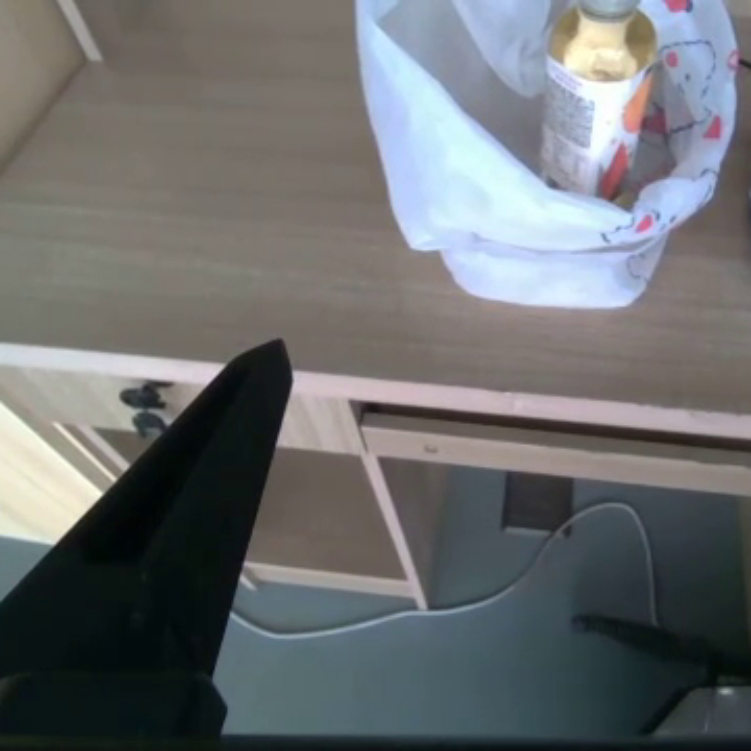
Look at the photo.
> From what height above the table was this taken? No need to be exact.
The camera is at 378 millimetres.
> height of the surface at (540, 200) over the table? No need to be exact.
It's 107 millimetres up.
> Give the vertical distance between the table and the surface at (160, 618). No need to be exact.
Its height is 296 millimetres.
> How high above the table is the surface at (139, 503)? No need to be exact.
It's 298 millimetres up.
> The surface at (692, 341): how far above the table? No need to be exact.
It's 0 millimetres up.
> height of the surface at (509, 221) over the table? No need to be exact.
It's 91 millimetres up.
